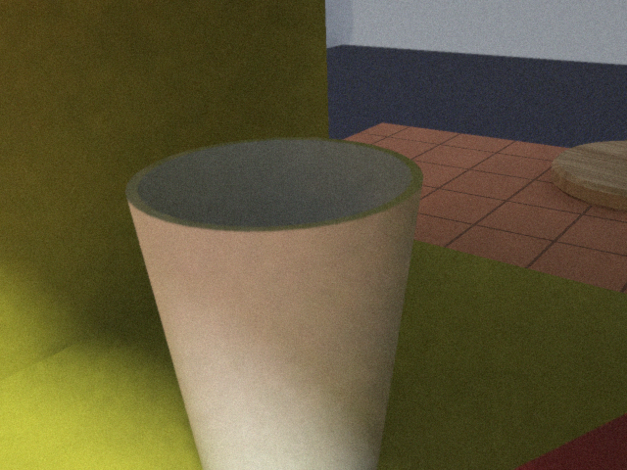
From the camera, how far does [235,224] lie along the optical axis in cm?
24.2

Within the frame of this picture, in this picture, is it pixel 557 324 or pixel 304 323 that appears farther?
pixel 557 324

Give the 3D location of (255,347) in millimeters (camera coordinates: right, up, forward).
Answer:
(-14, -27, 185)

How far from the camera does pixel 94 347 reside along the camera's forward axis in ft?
1.00

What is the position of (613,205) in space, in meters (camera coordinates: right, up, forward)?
(0.171, 0.017, 0.433)

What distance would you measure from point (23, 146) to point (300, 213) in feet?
0.35

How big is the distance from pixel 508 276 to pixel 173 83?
17.3 cm

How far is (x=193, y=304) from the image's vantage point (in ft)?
0.61

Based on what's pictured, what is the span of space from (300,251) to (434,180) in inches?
13.36

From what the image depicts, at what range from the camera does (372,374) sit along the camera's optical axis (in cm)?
20.3

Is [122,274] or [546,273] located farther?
[546,273]

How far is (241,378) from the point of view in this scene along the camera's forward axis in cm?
19.1

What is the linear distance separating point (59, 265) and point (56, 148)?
0.05 metres

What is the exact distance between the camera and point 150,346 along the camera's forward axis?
1.000ft

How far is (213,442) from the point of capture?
210 millimetres

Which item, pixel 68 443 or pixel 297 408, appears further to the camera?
pixel 68 443

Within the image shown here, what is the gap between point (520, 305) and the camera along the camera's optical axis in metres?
0.33
